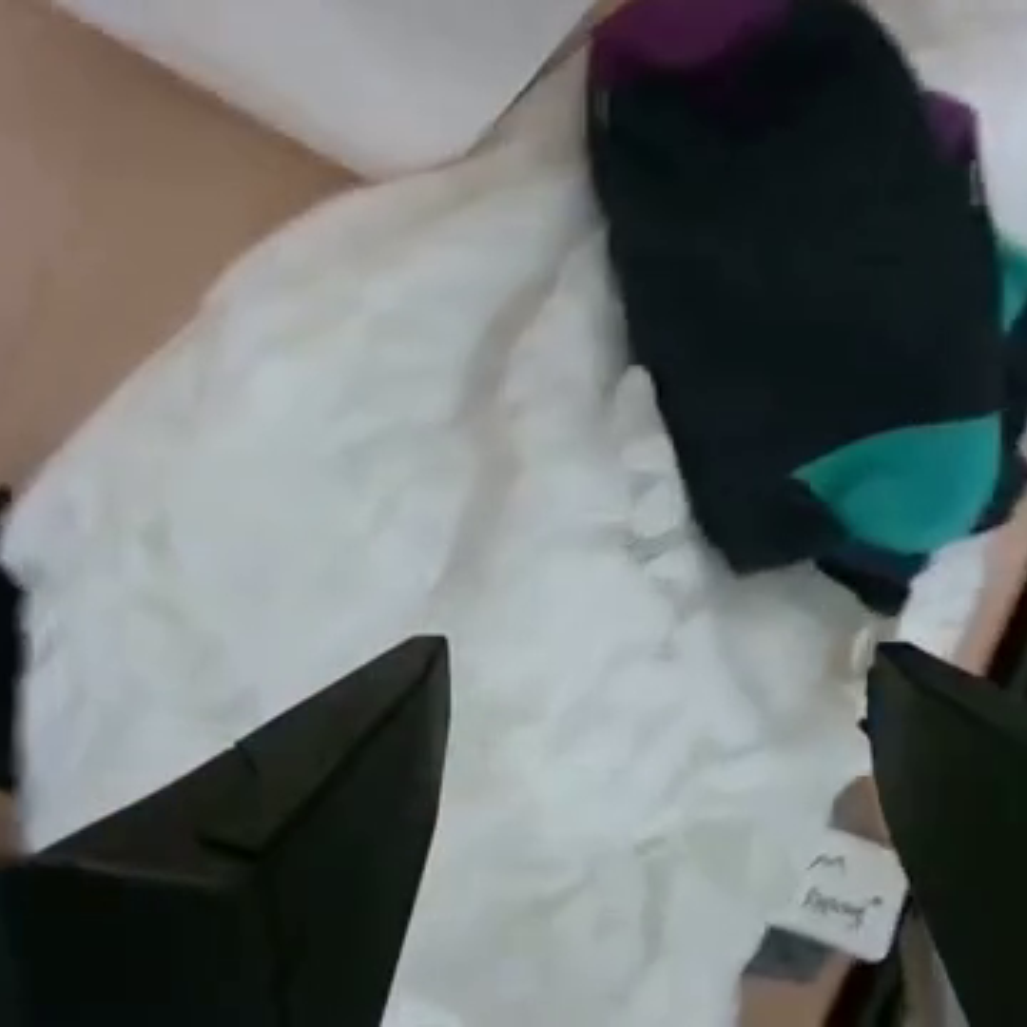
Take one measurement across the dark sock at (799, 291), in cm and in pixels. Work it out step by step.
Real size ≈ 8.6 cm
Endpoints: (635, 354), (987, 221)
Size in pixels = √((987 − 635)² + (354 − 221)²) = 376 px
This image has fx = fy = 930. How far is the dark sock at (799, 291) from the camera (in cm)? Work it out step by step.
Distance from the camera = focal length × real size ÷ size in pixels = 930 × 8.6 ÷ 376 = 21.3 cm
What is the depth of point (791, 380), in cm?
22.0
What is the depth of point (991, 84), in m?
0.243
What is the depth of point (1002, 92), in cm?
24.4
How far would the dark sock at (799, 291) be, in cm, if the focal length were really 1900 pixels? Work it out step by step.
Distance from the camera = focal length × real size ÷ size in pixels = 1900 × 8.6 ÷ 376 = 43.5 cm
